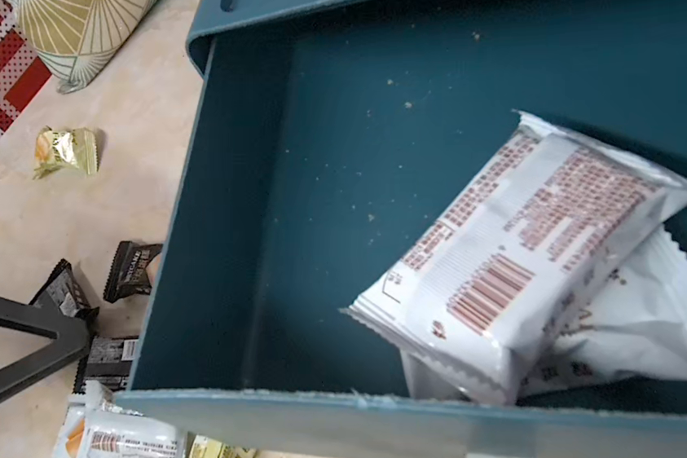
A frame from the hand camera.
(1) Before I go further, how long is the white packet located at (x=565, y=200)?
A) 0.076 m
B) 0.029 m
C) 0.047 m
Solution: A
